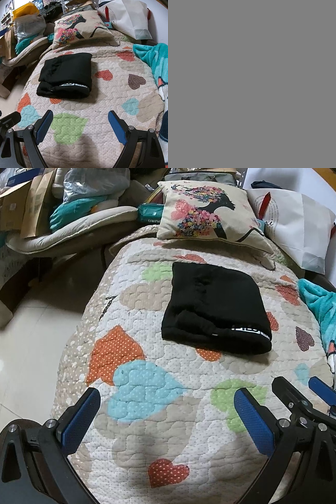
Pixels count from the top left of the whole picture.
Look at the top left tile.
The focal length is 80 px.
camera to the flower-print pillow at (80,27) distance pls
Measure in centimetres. Roughly 38.1 cm.
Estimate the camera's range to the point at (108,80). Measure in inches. 10.1 in, roughly.
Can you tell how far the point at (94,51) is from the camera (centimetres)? Its depth is about 35.5 cm.
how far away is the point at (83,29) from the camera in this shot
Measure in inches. Somewhere near 14.9 in.
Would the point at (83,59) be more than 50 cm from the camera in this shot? No.
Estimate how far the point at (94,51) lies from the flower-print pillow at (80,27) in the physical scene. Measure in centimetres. Looks like 19.7 cm.
